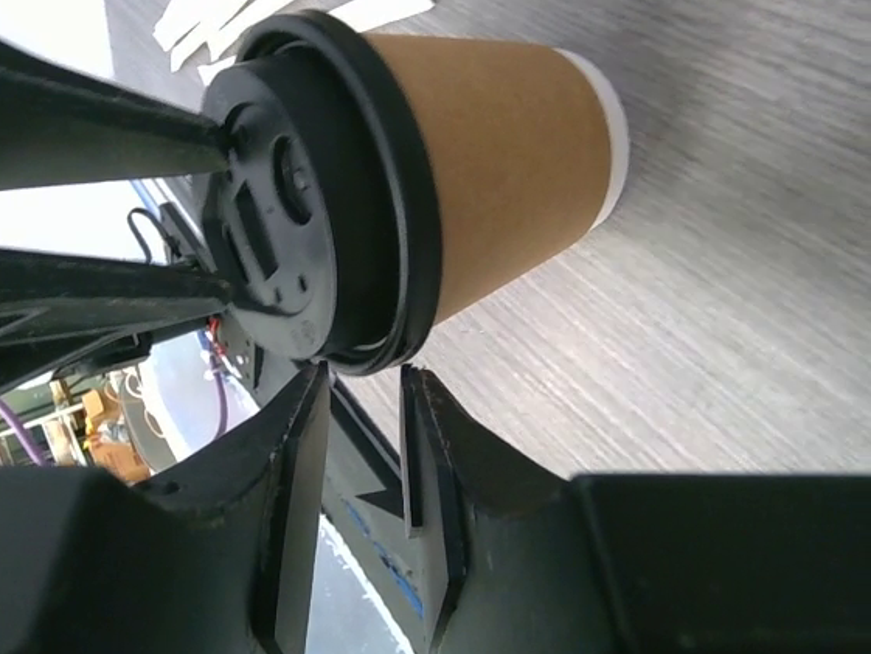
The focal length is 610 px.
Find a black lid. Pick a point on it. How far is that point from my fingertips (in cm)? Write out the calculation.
Where the fingertips would meet: pixel (365, 379), depth ≈ 14.9 cm
Black lid: pixel (320, 219), depth ≈ 12.1 cm
Forward = object depth − fingertip depth = 12.1 − 14.9 = -2.8 cm
Right of the fingertips ≈ -0.8 cm
Down from the fingertips ≈ -3.5 cm
Distance = √(forward² + right² + down²) = √((-2.8)² + (-0.8)² + (-3.5)²) = 4.6 cm
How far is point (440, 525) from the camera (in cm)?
7.2
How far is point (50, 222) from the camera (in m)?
0.757
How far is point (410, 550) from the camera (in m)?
0.375
